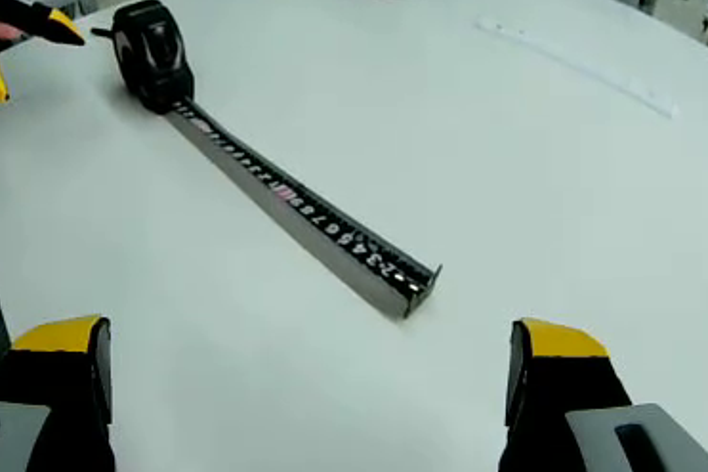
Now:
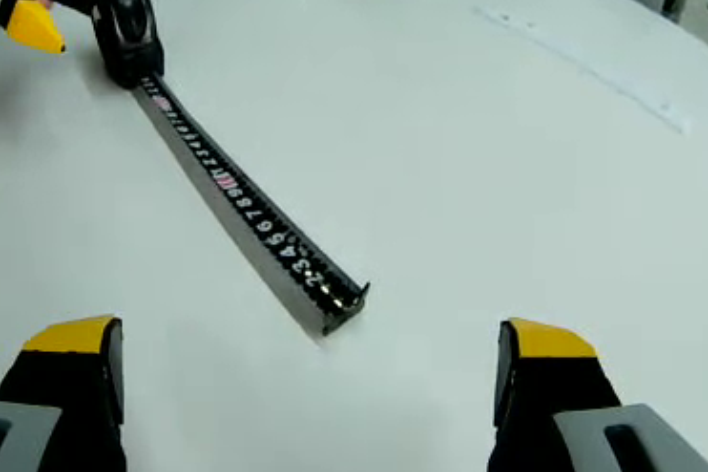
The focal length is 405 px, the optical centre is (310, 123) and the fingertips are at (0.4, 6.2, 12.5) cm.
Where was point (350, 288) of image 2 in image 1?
[423, 273]
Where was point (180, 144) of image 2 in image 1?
[230, 162]
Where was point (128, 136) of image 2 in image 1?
[173, 158]
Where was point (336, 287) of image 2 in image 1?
[409, 274]
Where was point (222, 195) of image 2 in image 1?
[285, 206]
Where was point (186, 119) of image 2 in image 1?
[229, 139]
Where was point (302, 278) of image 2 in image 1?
[377, 269]
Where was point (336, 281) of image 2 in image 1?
[409, 269]
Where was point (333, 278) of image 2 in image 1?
[405, 266]
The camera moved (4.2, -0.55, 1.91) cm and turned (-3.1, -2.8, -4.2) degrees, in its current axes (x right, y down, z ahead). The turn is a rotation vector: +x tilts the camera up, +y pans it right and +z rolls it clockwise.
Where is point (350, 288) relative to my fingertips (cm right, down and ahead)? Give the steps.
Same point in image 1: (423, 273)
Lens distortion: large, but it has little effect on this depth
With the camera's turn undone = (423, 273) rotated by (3.1, 2.8, 4.2) degrees = (432, 259)
Shift in x = 432 − 350 = 82 px
Pixels from centre = 432 − 310 = 122 px
Depth = (focal length × move right − pixels from centre × move ahead) ÷ shift = (405 × 4.2 − 122 × 1.91) ÷ 82 = (1701 − 233.02) ÷ 82 = 1467.98 ÷ 82 = 17.9 cm
Right of the camera ≈ 1.9 cm
Down from the camera ≈ 7.7 cm
Offset = (right, down, depth) − fingertips = (1.9, 7.7, 17.9) − (0.4, 6.2, 12.5) = (1.5, 1.5, 5.4) cm
Between the fingers? no
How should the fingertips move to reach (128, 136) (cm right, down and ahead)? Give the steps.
Same point in image 1: (173, 158)
Lens distortion: too large to triangulate
Depth ≈ 26.8 cm
Right of the camera ≈ -13.0 cm
Down from the camera ≈ 0.9 cm
Offset = (right, down, depth) − fingertips = (-13.0, 0.9, 26.8) − (0.4, 6.2, 12.5) = (-13.4, -5.3, 14.3) cm
Between the fingers? no
